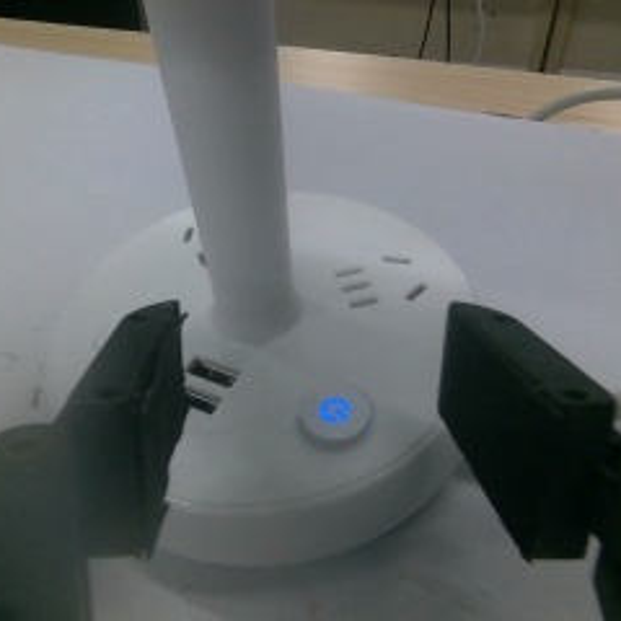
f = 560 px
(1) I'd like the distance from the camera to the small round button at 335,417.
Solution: approx. 4.7 inches
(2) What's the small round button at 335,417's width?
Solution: approx. 0.6 inches
